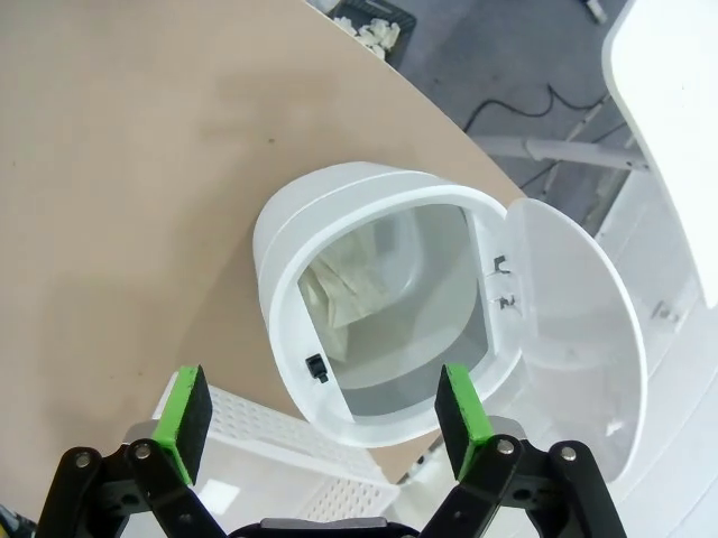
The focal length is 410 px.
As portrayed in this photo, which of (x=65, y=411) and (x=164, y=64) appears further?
(x=65, y=411)

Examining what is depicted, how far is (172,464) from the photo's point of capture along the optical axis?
87 mm

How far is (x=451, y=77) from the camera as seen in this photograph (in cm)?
116.3

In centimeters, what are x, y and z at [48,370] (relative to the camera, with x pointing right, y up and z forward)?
(-25.8, -7.6, 26.4)

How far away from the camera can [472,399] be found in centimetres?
11.6

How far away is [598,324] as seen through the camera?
0.113 meters

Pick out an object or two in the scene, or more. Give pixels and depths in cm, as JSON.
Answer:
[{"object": "white bin", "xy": [338, 224], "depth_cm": 15.9}]

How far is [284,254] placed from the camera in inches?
6.69

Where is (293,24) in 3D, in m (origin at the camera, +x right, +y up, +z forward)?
(-0.045, 0.174, 0.239)

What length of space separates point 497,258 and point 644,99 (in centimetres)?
35.8

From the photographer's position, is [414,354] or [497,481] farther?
[414,354]

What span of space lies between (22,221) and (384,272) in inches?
11.20

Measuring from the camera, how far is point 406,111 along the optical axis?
0.933 feet

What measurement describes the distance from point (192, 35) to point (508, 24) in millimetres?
1332

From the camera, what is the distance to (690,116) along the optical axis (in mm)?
387

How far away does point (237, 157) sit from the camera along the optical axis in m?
0.261

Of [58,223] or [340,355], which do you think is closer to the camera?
[58,223]

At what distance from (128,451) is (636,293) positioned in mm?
1561
